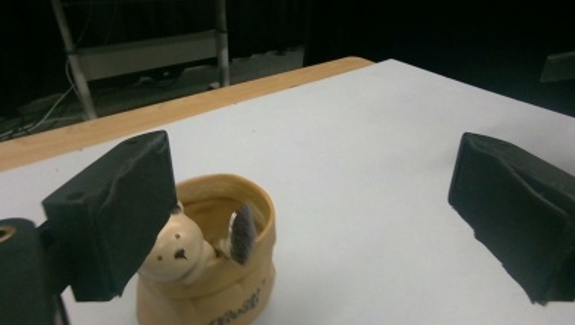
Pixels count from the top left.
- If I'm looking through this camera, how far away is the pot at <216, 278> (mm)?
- Estimated at 151 millimetres.
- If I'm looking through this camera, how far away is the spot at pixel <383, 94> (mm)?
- Estimated at 529 millimetres.
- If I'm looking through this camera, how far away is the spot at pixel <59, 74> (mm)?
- Estimated at 1529 millimetres.
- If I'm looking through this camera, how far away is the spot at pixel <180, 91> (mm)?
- Estimated at 2074 millimetres.
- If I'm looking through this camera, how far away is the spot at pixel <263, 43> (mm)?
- Estimated at 2603 millimetres.
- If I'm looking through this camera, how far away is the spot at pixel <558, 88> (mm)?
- Estimated at 775 millimetres.
